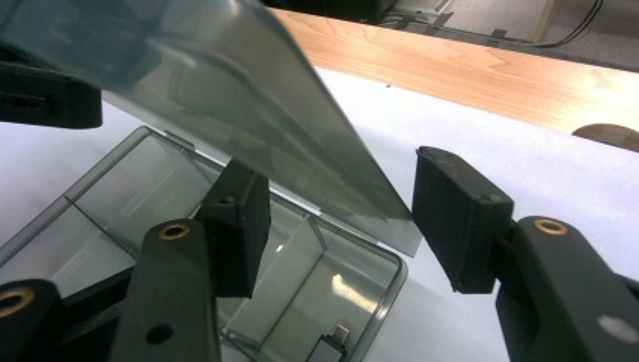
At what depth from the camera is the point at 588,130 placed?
0.225m

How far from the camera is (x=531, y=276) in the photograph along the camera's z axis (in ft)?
0.211

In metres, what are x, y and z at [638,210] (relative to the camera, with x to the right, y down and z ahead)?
(0.164, 0.015, 0.167)

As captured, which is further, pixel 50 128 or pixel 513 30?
pixel 513 30

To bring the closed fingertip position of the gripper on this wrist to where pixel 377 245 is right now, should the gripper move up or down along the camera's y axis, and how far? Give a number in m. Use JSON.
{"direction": "down", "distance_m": 0.021}

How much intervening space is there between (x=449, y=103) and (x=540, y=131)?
60 millimetres

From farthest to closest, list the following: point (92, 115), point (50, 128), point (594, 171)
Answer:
point (50, 128) > point (594, 171) > point (92, 115)

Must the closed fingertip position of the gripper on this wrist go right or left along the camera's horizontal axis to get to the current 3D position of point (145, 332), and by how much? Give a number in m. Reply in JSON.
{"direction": "left", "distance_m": 0.035}

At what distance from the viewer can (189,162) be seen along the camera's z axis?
0.208 m

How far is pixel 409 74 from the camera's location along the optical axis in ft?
0.961

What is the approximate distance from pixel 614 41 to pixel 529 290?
159.4cm

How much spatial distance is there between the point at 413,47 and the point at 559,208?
0.203 m

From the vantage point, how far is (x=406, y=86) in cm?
28.5

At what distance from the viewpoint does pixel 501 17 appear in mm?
1413

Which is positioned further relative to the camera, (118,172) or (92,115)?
(118,172)

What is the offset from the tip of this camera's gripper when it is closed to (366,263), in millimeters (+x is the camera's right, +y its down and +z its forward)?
(17, 38, 66)

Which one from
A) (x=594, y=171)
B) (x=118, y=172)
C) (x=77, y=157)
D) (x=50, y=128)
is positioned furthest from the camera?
(x=50, y=128)

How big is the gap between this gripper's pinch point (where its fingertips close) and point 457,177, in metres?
0.039

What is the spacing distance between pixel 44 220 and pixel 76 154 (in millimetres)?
118

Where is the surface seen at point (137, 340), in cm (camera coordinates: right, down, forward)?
(-2.7, 2.4, 4.8)

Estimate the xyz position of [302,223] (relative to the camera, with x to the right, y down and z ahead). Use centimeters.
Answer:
(-0.8, 2.0, 15.5)

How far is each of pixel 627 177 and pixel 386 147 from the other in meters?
0.133

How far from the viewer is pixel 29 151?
0.305 meters

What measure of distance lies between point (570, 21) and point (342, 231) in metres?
1.624

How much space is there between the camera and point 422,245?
0.180 metres

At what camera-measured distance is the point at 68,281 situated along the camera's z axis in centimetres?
17.2
